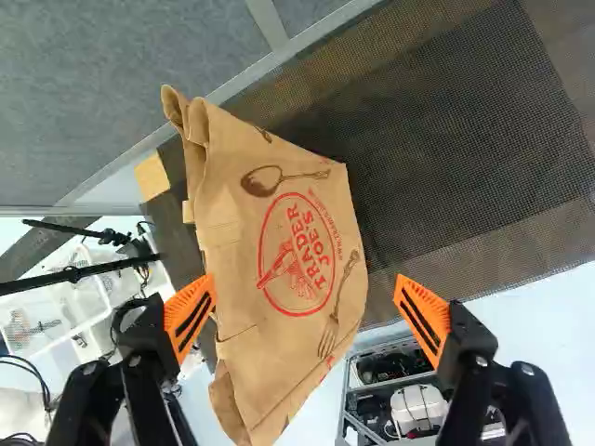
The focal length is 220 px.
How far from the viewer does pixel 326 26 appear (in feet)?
1.524

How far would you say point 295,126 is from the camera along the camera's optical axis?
19.97 inches

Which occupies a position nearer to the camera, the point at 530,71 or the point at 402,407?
the point at 530,71

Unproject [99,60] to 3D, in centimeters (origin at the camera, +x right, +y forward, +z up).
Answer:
(-35.3, 36.2, 29.1)

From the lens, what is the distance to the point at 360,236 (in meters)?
0.474

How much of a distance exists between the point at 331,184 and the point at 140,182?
556mm

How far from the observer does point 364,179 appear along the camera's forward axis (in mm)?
480

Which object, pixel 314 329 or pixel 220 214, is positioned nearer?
pixel 220 214

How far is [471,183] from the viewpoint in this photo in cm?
43.0

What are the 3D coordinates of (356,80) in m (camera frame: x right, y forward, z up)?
(0.107, 0.467, 0.320)

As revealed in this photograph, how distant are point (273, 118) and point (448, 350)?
54.2 centimetres

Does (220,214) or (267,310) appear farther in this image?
(267,310)

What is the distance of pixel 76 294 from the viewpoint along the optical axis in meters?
0.767

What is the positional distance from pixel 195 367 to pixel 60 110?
909mm

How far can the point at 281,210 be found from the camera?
12.31 inches

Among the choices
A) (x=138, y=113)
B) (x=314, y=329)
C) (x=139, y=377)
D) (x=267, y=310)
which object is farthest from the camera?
(x=138, y=113)

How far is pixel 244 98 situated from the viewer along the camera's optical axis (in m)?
0.534

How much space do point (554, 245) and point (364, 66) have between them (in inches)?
20.18

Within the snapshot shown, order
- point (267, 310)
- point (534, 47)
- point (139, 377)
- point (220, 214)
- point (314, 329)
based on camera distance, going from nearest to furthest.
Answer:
1. point (139, 377)
2. point (220, 214)
3. point (267, 310)
4. point (314, 329)
5. point (534, 47)

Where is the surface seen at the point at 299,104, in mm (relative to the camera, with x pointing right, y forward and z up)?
(-14, 500, 287)

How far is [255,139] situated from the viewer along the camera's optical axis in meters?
0.226

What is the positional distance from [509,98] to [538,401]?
53.4cm
